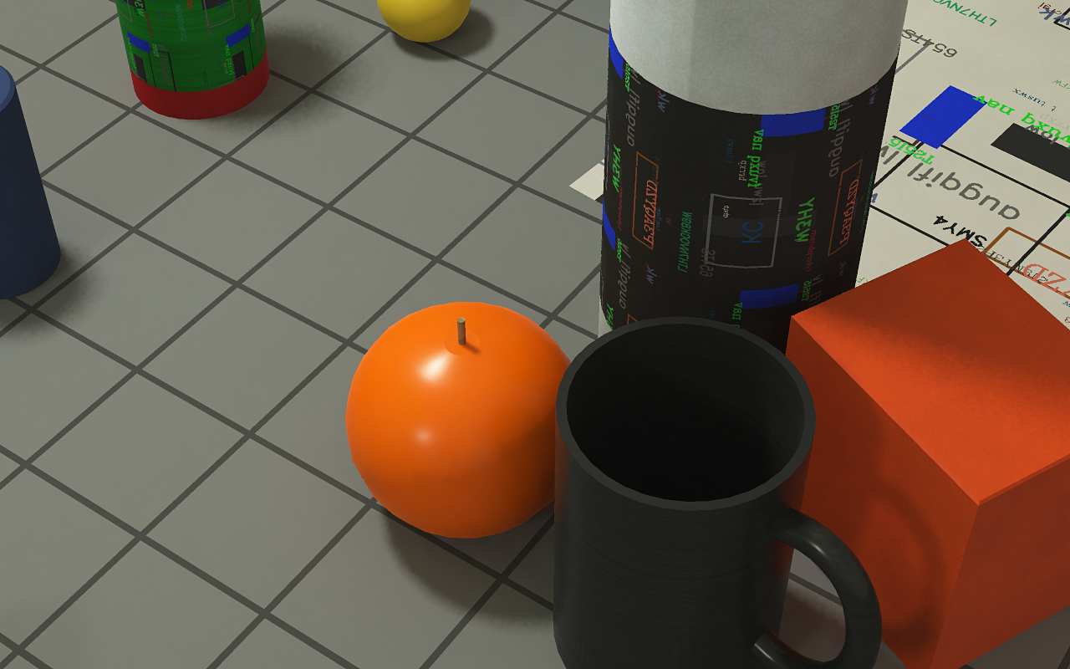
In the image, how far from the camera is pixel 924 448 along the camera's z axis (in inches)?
18.83

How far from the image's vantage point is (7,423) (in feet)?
1.995

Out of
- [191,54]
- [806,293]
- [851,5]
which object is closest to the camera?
[851,5]

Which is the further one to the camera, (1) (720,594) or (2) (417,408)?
(2) (417,408)

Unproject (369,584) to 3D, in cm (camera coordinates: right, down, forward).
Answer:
(-5.5, 8.2, 55.9)

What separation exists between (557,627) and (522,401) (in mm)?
73

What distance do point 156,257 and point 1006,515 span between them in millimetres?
351

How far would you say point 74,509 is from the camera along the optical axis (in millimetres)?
580

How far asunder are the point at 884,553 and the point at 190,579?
22.6 cm

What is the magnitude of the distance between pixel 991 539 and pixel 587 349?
12.8cm

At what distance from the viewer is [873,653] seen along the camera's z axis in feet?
1.538

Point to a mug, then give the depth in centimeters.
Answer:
(680, 557), 46.2 centimeters

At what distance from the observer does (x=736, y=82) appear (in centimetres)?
47.7

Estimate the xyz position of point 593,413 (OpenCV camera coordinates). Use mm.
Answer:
(18, 24, 508)

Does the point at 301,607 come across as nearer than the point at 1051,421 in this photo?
No

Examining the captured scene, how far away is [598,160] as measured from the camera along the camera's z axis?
710 millimetres

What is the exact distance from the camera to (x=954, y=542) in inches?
19.00

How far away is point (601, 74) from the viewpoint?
29.59 inches
